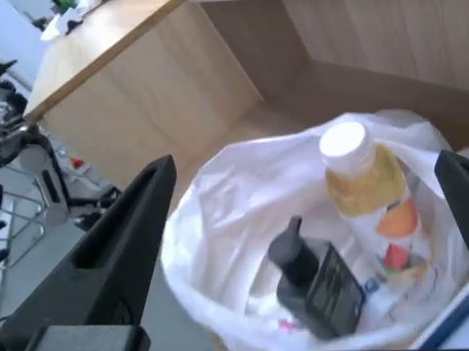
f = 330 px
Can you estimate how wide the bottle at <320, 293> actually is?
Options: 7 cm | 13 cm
7 cm
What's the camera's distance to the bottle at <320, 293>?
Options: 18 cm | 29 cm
29 cm
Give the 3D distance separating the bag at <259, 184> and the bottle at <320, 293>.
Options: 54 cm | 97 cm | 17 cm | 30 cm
17 cm
